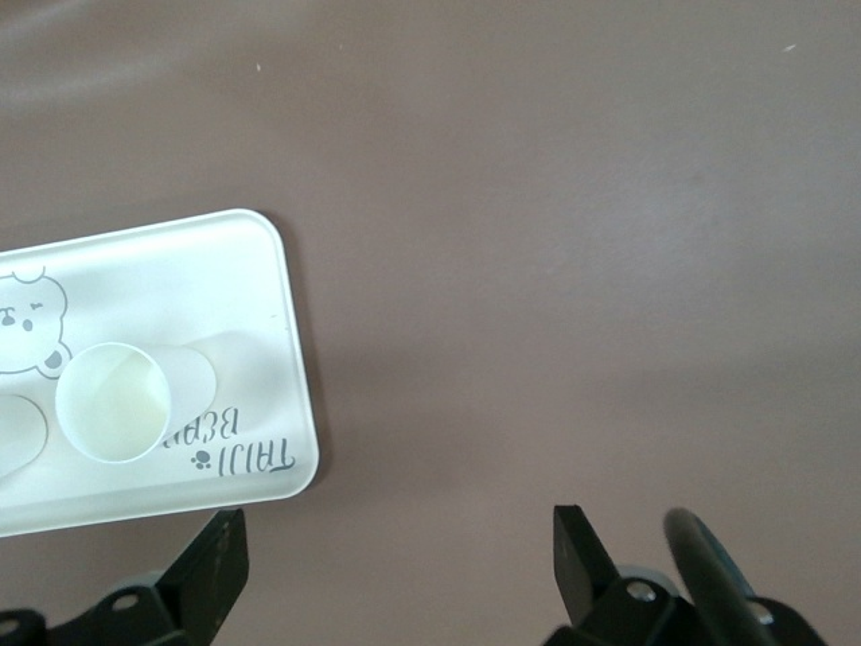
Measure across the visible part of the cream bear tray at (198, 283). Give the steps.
True size ≈ 21.9 cm
Edges: (124, 230), (162, 513)
Size in pixels = sqrt((162 - 124)^2 + (513 - 230)^2) = 286 px
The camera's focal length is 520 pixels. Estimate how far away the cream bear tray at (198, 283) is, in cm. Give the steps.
Depth = focal length * true size / size in pixels = 520 * 21.9 / 286 = 39.8 cm
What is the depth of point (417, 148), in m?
0.381
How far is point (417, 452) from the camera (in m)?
0.390
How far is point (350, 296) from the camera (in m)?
0.389
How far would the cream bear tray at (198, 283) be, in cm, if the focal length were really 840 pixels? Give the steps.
Depth = focal length * true size / size in pixels = 840 * 21.9 / 286 = 64.3 cm
